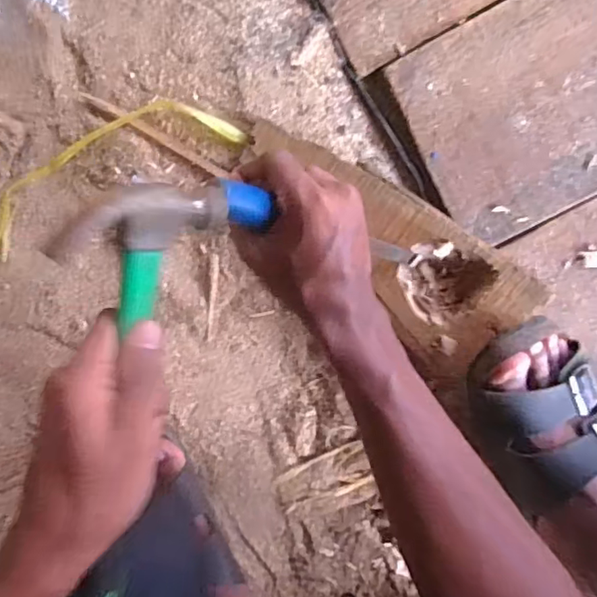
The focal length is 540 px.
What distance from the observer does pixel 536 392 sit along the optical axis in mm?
474

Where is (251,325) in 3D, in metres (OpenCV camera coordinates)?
(-0.051, 0.025, 0.541)

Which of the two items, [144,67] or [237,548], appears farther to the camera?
[237,548]

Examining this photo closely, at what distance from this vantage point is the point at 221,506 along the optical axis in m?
0.585

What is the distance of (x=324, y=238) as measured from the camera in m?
0.322

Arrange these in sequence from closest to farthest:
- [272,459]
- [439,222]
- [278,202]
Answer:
[278,202], [439,222], [272,459]

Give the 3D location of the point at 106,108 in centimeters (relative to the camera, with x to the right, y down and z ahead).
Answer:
(-18.2, -17.9, 46.9)

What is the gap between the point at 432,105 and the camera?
1.575 ft

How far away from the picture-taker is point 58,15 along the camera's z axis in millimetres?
445

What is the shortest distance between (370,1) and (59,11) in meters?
0.282

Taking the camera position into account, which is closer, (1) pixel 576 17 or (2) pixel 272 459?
(1) pixel 576 17

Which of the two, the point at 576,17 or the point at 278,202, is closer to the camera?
the point at 278,202

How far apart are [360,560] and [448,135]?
424 millimetres

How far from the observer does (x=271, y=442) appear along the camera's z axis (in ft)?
1.865

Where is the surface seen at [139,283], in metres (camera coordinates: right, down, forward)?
(-0.085, -0.008, 0.275)

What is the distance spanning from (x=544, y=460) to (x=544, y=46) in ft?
1.123

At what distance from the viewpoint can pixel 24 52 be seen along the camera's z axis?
17.85 inches

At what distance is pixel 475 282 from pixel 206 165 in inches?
10.07

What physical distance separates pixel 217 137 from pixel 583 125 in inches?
12.57

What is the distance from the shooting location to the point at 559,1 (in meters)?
0.471

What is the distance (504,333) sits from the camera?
465mm

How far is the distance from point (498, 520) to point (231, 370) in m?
0.282

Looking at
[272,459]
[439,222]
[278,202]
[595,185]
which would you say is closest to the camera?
[278,202]
